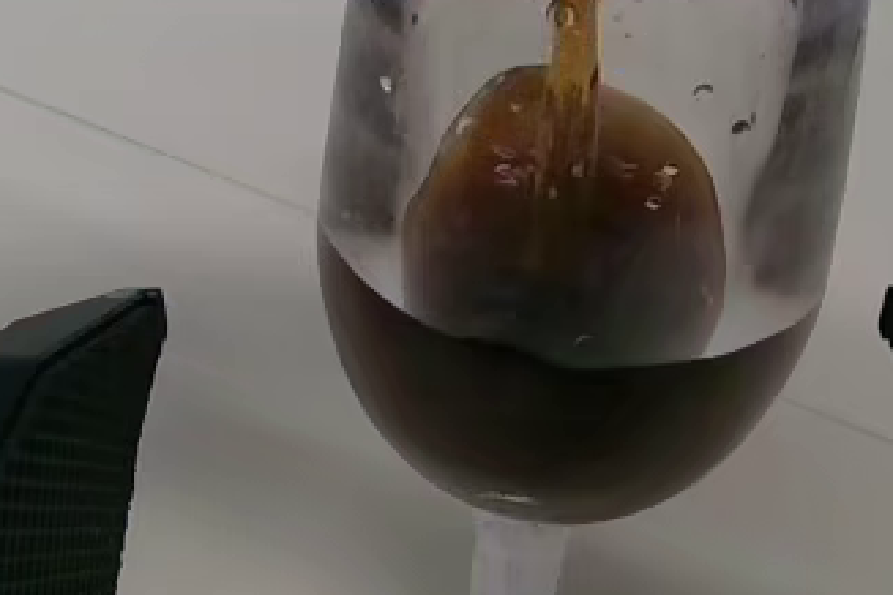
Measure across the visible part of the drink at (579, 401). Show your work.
Actual size ≈ 5.9 cm
Edge pixels: (344, 369), (753, 426)
Size in pixels = √((753 − 344)² + (426 − 369)²) = 413 px
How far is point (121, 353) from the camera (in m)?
0.089
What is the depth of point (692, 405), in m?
0.139
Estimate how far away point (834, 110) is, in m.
0.140
